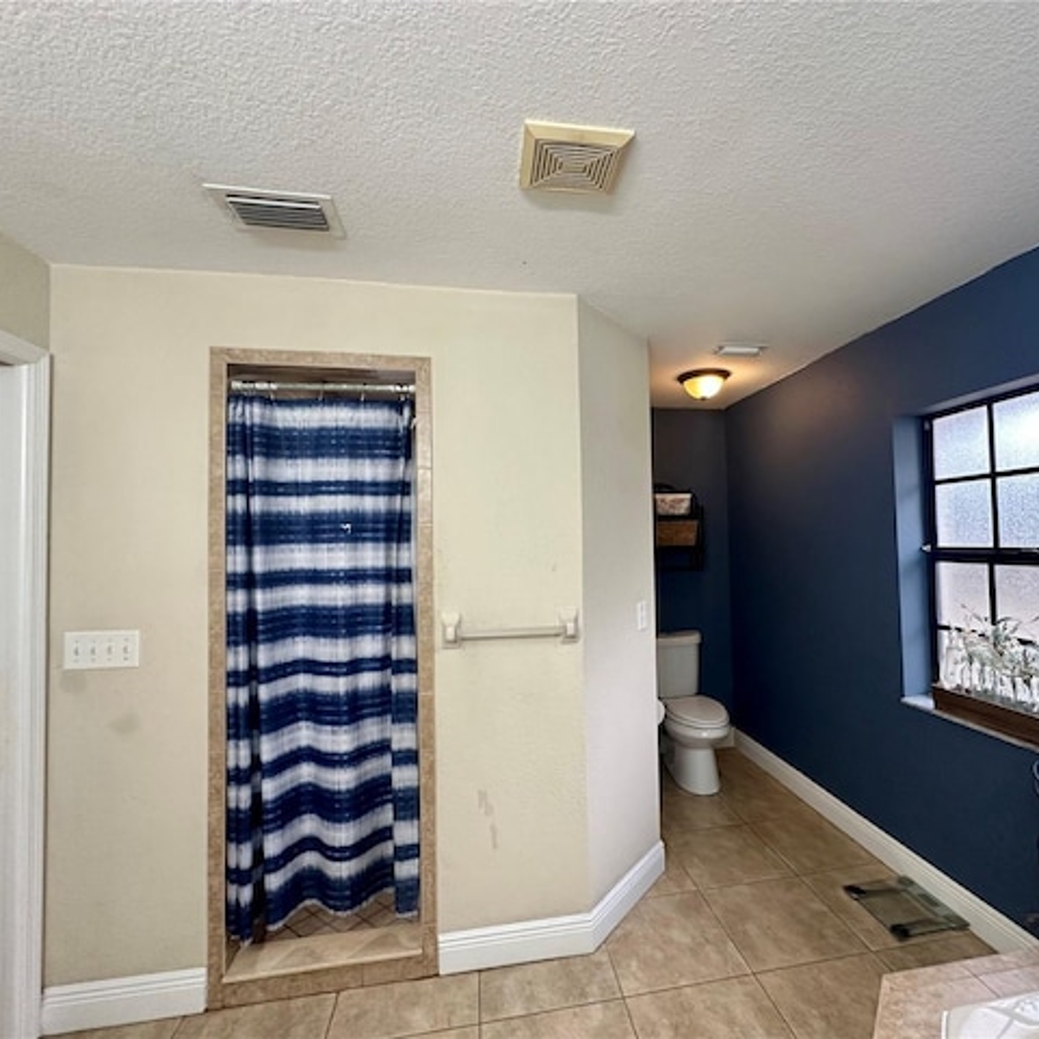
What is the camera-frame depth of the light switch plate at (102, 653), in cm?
177.3
